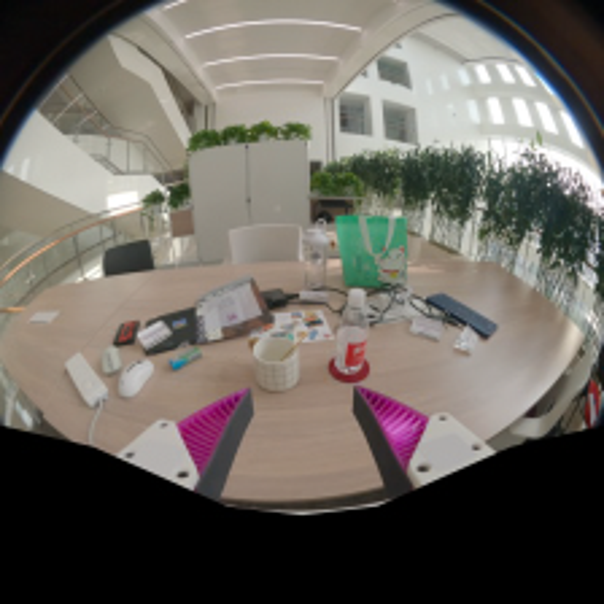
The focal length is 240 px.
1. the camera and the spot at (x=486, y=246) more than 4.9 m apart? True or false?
False
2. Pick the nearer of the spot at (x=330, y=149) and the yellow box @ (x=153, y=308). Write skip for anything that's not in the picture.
skip
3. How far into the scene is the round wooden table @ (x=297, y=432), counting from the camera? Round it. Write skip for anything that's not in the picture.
0.3 m
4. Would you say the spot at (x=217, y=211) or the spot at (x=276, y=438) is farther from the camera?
The spot at (x=217, y=211)
